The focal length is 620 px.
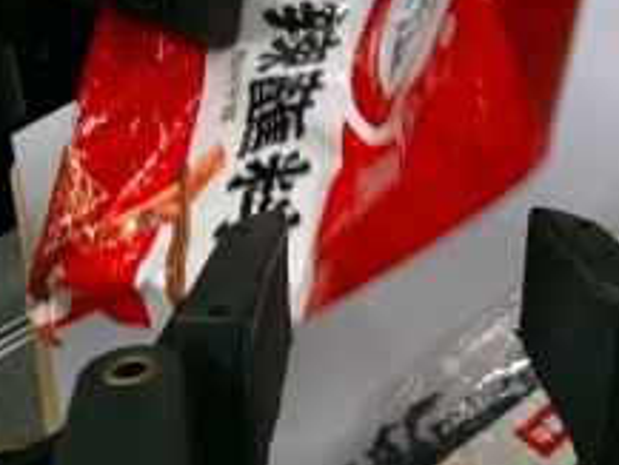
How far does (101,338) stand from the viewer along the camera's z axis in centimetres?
29.9

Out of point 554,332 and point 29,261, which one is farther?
point 29,261

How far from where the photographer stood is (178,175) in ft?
0.57

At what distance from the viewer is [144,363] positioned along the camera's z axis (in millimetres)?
71

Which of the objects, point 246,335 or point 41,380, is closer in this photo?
point 246,335

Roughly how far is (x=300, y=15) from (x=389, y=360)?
0.13 meters

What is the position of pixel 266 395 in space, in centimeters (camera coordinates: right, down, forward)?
(-0.5, 2.1, 8.3)

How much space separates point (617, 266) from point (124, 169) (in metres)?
0.14

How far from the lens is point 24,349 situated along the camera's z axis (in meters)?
1.29

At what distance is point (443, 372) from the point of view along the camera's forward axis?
0.22m

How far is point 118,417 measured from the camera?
6.3cm

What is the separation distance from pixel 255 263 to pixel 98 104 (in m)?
0.13

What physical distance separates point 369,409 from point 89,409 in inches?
6.80

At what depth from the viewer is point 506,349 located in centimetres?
21.1

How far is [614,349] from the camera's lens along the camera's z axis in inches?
2.75

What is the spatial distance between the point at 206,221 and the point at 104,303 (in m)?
0.04

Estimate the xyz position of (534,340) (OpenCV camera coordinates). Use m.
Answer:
(0.035, 0.017, 0.094)

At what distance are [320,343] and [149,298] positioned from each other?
0.10 m

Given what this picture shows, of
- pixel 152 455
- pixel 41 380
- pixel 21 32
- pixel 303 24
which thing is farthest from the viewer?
pixel 41 380

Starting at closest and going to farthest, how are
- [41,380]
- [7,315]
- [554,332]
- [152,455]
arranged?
[152,455] < [554,332] < [41,380] < [7,315]

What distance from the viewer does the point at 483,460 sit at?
0.18 meters

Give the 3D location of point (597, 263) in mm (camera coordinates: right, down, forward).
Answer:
(38, 4, 79)

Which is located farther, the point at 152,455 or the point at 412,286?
the point at 412,286
